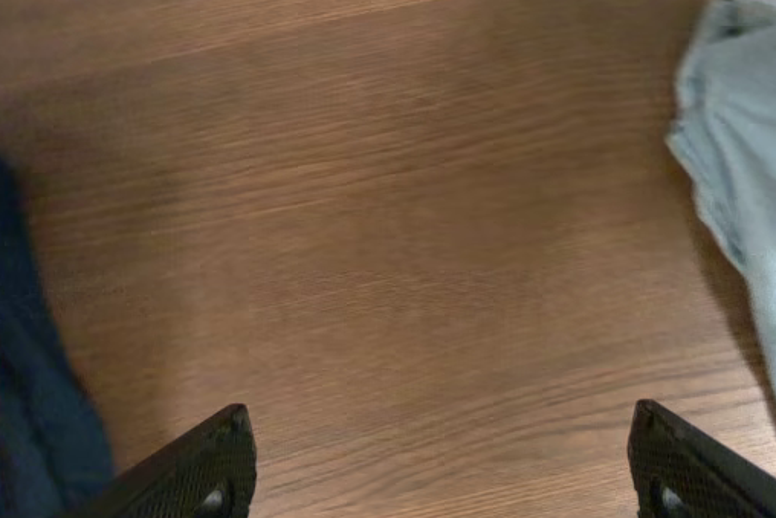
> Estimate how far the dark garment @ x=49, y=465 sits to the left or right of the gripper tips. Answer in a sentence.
The lateral shift required before the jaws line up with the dark garment is 192 mm left.
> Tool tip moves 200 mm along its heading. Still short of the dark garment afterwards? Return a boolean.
false
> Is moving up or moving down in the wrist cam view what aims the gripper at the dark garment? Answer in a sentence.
To point straight at the dark garment, the robot's hand shifts in its camera picture down.
